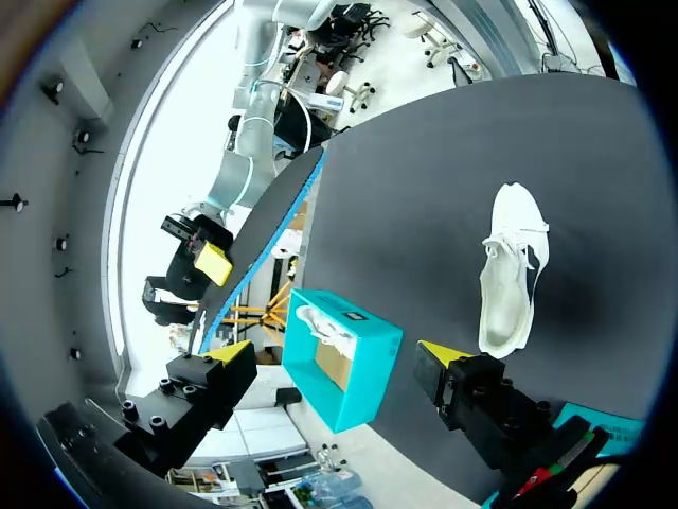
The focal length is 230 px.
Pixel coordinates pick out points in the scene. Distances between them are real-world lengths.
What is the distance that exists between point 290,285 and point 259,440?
2204mm

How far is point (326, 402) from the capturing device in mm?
574

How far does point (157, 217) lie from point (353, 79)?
327.5cm

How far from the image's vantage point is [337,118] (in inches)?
99.94

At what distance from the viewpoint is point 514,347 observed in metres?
0.236

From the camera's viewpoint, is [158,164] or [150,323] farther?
[150,323]

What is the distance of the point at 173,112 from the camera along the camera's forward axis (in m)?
2.012

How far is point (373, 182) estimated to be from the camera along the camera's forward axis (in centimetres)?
65.7

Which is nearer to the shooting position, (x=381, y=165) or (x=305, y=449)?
(x=381, y=165)

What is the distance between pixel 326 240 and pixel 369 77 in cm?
250.6

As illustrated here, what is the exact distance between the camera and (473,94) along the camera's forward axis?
364 mm

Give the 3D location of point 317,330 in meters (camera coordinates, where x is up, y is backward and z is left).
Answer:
(-0.212, -0.651, 0.059)

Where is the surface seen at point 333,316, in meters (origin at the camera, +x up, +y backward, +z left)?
(-0.136, -0.527, 0.009)

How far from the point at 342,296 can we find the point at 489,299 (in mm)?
500

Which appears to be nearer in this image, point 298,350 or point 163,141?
point 298,350

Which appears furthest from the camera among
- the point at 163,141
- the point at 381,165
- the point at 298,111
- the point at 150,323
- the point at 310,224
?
the point at 150,323

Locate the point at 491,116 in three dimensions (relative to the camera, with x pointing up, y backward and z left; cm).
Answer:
(32.3, -33.4, -34.7)

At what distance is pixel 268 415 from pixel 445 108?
368.1 cm

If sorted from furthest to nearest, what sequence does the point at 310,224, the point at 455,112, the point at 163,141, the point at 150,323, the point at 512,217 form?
the point at 150,323
the point at 163,141
the point at 310,224
the point at 455,112
the point at 512,217

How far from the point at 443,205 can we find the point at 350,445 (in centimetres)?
227.7

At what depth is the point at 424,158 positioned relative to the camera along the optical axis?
1.642 ft

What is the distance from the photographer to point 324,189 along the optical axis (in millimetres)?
914

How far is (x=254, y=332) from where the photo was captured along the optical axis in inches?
123.21
